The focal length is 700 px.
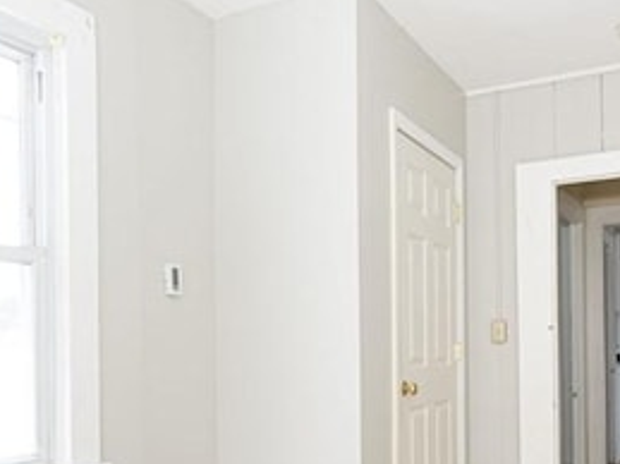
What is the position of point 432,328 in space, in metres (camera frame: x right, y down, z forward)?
(0.61, 0.49, 3.44)

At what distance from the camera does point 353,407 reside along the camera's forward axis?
270 centimetres

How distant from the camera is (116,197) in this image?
2654 millimetres

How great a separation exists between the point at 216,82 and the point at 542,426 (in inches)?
94.8

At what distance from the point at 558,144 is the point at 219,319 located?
2.09 meters

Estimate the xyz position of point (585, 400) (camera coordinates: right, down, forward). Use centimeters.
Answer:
(198, 122, 484)

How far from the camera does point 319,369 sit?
2.80 m

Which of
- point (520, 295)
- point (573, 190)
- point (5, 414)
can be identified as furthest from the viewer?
point (573, 190)

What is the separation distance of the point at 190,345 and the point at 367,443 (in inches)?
33.3

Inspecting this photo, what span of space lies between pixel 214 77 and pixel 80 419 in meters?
1.61

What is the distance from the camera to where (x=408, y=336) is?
10.4ft

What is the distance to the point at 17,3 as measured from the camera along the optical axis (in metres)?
2.40

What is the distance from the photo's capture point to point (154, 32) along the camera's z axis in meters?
2.96

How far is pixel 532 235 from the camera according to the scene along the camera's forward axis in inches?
150

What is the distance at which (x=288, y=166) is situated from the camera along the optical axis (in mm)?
3001

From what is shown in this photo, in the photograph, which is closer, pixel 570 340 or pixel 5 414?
pixel 5 414

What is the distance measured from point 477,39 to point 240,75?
1.15m

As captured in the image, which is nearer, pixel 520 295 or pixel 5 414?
pixel 5 414

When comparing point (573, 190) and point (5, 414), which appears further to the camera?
point (573, 190)

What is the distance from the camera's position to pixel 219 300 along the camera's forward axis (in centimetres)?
309

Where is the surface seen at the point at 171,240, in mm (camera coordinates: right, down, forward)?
(-554, 51, 2893)

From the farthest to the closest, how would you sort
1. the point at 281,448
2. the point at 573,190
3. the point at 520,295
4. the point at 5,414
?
the point at 573,190 > the point at 520,295 > the point at 281,448 > the point at 5,414

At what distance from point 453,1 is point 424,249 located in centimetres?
110
